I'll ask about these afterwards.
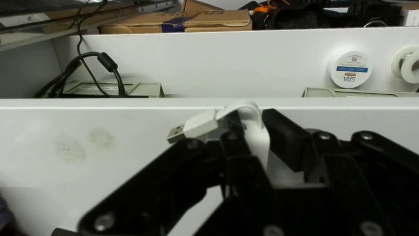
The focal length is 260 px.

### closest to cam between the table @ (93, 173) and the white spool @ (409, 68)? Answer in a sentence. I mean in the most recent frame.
Checking the table @ (93, 173) against the white spool @ (409, 68), the one with less depth is the table.

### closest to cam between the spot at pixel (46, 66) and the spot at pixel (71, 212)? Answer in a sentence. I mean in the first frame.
Of the spot at pixel (71, 212) and the spot at pixel (46, 66), the one nearer the lens is the spot at pixel (71, 212).

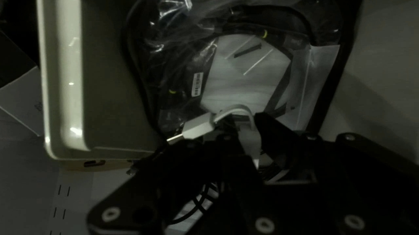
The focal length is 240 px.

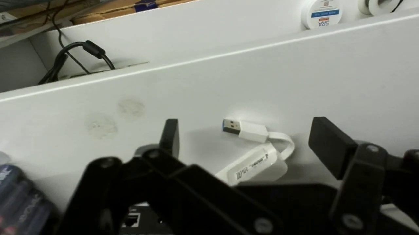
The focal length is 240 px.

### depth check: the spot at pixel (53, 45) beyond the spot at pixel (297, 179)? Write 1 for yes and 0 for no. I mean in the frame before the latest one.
1

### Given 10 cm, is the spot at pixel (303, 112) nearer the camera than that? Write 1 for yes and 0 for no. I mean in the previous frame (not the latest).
0

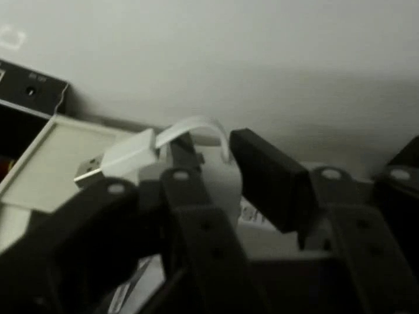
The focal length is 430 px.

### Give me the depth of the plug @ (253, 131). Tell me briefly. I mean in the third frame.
The plug @ (253, 131) lies at roughly 17.7 cm from the camera.

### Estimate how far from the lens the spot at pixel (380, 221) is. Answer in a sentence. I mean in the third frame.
The camera sees the spot at pixel (380, 221) at a depth of 7.7 cm.

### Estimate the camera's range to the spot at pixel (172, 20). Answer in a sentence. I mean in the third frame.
The z-distance from the camera to the spot at pixel (172, 20) is 44.0 cm.

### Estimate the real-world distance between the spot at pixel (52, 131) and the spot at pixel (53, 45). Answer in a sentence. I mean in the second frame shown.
From the spot at pixel (52, 131) to the spot at pixel (53, 45) it is 5.5 cm.

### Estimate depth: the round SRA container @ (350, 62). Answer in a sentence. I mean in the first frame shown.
The estimated depth of the round SRA container @ (350, 62) from the camera is 42.9 cm.

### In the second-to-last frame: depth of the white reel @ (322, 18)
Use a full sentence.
The distance between the camera and the white reel @ (322, 18) comes out to 43.2 cm.

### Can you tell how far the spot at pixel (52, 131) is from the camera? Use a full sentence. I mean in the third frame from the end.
The distance between the camera and the spot at pixel (52, 131) comes out to 15.7 cm.

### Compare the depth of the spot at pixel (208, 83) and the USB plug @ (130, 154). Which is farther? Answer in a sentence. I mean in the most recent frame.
Between the spot at pixel (208, 83) and the USB plug @ (130, 154), the greater distance from the camera belongs to the spot at pixel (208, 83).

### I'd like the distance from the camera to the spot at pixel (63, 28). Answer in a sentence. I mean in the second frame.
The spot at pixel (63, 28) is at a depth of 14.5 cm.

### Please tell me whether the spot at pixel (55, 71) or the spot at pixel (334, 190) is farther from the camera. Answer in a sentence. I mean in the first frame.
Comparing how far the spot at pixel (55, 71) and the spot at pixel (334, 190) are from the camera, the farther is the spot at pixel (55, 71).

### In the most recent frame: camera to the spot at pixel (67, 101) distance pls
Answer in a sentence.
The picture puts the spot at pixel (67, 101) at a depth of 25.8 cm.

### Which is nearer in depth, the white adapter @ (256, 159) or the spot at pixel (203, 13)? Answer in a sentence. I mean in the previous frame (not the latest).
Looking at the white adapter @ (256, 159) and the spot at pixel (203, 13), the camera sits closer to the white adapter @ (256, 159).

